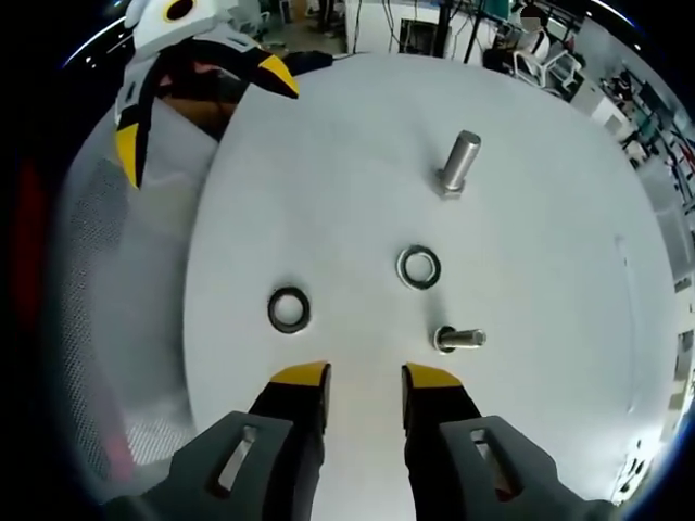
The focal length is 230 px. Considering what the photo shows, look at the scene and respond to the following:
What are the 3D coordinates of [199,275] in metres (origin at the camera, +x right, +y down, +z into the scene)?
(-0.146, 0.009, 0.179)

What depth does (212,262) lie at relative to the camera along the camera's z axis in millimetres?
183

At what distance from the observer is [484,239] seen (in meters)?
0.182

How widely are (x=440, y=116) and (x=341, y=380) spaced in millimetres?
312

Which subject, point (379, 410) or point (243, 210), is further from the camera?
point (243, 210)

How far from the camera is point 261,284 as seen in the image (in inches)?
6.87

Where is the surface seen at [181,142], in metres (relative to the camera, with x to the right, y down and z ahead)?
(-0.209, -0.147, 0.188)

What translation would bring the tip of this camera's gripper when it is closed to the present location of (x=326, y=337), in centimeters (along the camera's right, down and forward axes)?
(-2.5, -1.0, 3.5)

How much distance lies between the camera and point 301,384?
0.081 meters

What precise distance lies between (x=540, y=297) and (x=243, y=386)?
0.269 metres

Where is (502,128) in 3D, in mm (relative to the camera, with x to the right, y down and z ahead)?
(210, -195, 237)

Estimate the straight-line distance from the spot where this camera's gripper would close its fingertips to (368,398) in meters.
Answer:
0.040

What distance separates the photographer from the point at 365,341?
159 millimetres

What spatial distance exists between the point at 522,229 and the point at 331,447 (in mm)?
258

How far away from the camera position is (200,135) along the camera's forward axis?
210 millimetres

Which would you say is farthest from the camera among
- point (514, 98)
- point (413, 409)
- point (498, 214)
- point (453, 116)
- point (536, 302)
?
point (514, 98)

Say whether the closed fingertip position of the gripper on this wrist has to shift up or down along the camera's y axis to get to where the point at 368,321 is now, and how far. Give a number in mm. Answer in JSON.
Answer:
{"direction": "up", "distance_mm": 21}

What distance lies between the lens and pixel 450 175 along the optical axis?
0.565ft

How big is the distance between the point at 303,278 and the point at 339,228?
0.165 feet

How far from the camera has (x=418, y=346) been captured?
15.6cm

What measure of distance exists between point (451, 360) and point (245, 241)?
0.641ft

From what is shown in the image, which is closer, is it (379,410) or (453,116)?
(379,410)

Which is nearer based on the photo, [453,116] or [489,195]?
[489,195]

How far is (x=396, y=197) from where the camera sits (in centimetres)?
19.7

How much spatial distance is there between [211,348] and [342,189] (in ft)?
0.601

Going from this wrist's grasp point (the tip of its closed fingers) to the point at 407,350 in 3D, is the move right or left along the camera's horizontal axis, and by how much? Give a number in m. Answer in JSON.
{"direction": "right", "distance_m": 0.034}

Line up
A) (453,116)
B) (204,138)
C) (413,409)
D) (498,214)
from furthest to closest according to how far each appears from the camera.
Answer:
(453,116) → (204,138) → (498,214) → (413,409)
